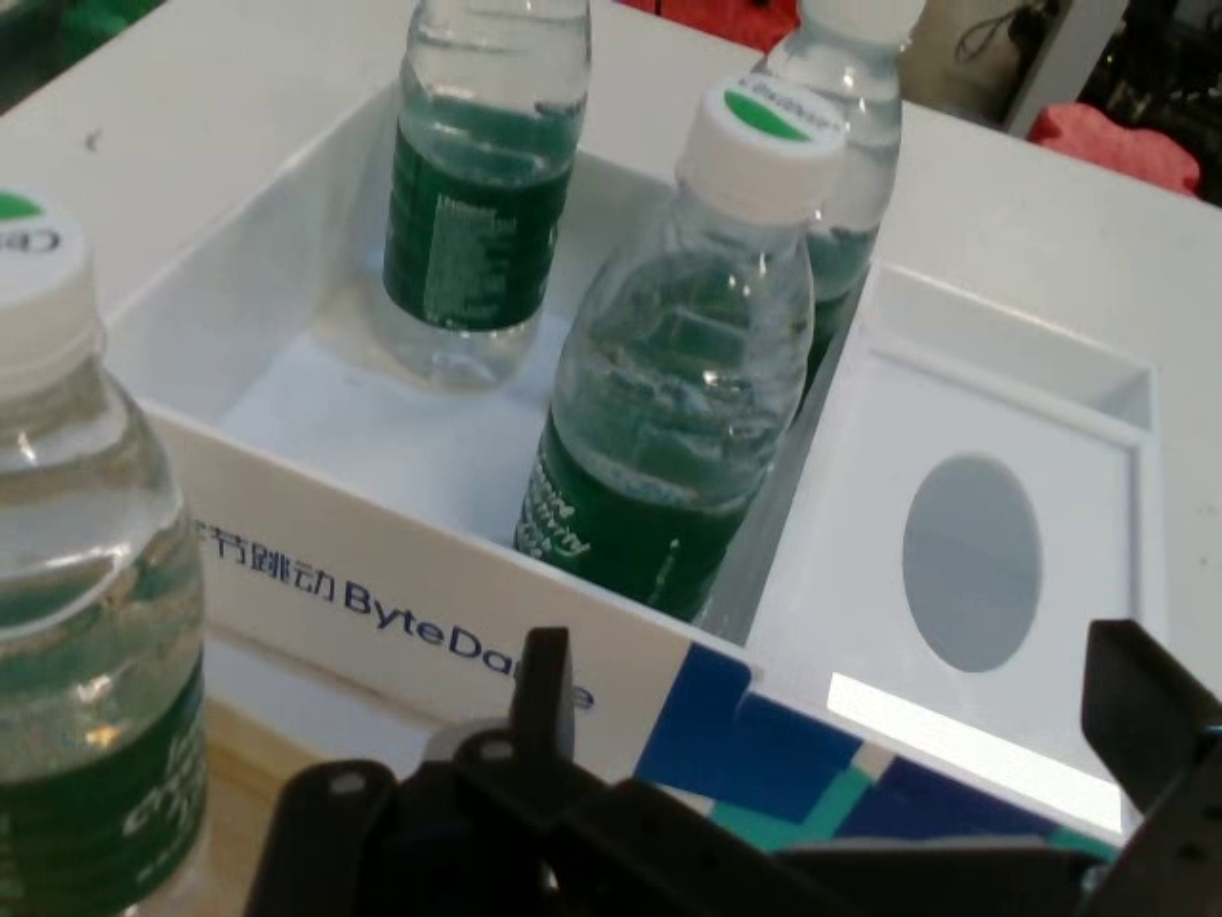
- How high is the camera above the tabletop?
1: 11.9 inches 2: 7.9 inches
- 1
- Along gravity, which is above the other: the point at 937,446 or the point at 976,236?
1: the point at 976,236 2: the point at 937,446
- 2
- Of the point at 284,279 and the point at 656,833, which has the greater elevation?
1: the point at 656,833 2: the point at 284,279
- 1
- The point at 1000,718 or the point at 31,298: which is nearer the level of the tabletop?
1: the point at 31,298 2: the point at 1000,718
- 2
